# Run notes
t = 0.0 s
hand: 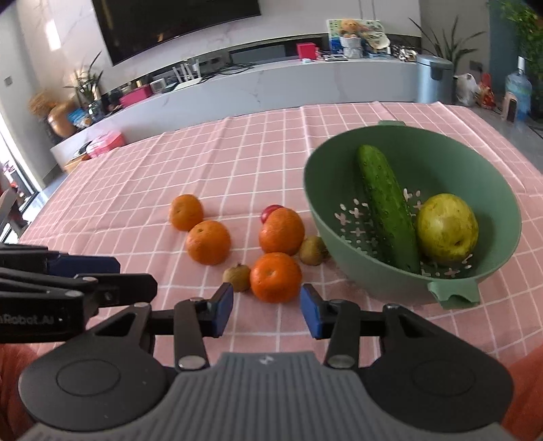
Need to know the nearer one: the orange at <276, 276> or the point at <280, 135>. the orange at <276, 276>
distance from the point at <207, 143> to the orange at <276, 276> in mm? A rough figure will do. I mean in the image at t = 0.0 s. ~365 millimetres
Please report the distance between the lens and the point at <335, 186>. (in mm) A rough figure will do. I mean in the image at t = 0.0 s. ~252 millimetres
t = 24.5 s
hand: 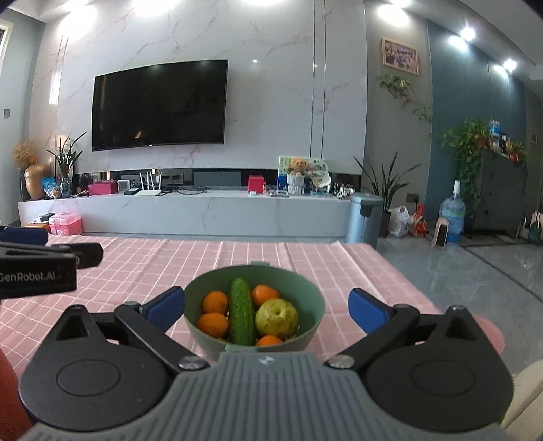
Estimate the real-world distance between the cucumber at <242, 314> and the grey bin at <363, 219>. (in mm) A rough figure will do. ~1433 millimetres
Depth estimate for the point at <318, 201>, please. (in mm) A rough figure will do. ~1880 millimetres
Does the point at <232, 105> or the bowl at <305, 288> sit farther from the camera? the point at <232, 105>
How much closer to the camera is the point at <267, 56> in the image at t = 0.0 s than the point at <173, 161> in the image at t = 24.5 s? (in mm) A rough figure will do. 410 millimetres
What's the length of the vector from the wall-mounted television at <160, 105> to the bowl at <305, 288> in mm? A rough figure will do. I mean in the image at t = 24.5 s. ~1945 millimetres
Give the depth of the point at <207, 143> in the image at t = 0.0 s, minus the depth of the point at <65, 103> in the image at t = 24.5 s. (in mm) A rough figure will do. -1186 millimetres
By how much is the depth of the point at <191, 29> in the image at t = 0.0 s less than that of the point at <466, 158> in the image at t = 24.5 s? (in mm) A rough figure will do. 592 millimetres
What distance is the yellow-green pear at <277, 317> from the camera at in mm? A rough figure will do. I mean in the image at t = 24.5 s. ~322 millimetres
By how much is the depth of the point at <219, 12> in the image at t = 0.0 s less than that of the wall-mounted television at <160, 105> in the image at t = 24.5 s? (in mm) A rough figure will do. 502 millimetres
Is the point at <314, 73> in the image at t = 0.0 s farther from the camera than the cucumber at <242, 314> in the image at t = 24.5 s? yes
